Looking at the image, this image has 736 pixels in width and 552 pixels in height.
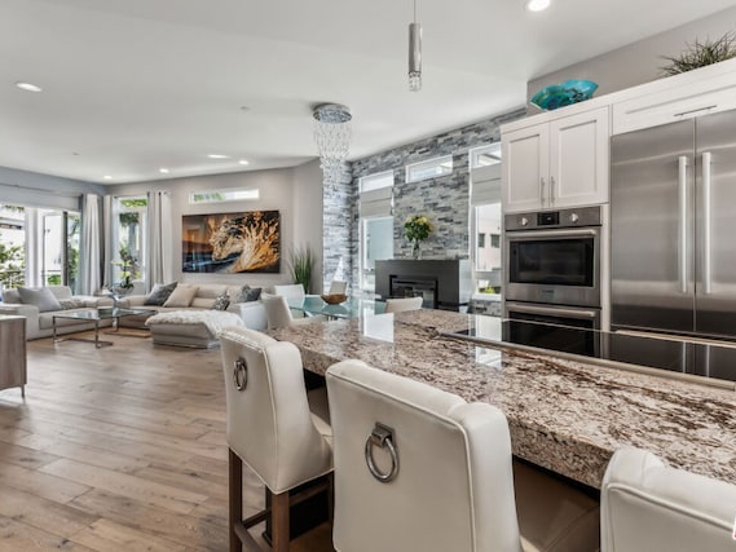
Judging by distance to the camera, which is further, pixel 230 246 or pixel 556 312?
pixel 230 246

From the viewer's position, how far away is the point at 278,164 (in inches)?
284

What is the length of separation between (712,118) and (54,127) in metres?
6.51

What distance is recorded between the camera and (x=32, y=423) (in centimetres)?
311

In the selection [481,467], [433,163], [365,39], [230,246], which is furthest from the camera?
[230,246]

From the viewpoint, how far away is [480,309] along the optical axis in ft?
16.6

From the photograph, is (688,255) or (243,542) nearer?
(243,542)

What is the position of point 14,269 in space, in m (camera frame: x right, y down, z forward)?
(-6.94, -0.13, 8.38)

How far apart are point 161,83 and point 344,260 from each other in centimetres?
379

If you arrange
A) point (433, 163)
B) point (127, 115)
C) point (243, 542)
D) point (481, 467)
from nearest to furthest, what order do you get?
point (481, 467) → point (243, 542) → point (127, 115) → point (433, 163)

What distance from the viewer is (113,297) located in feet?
24.8

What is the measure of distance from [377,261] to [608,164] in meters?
3.89

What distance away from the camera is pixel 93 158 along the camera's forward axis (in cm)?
674

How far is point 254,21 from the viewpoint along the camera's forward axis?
8.35 ft

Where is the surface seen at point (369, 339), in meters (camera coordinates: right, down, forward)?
(0.01, 0.23, 1.50)

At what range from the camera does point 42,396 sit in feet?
12.2

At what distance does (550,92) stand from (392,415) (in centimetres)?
283

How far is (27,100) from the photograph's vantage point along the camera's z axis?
171 inches

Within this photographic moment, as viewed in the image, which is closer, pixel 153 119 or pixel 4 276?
pixel 153 119

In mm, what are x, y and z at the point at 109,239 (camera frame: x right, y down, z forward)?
(-5467, -766, 8942)

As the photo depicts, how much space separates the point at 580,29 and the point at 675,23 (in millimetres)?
577

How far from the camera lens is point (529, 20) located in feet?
8.07

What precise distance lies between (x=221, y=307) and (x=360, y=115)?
373 centimetres
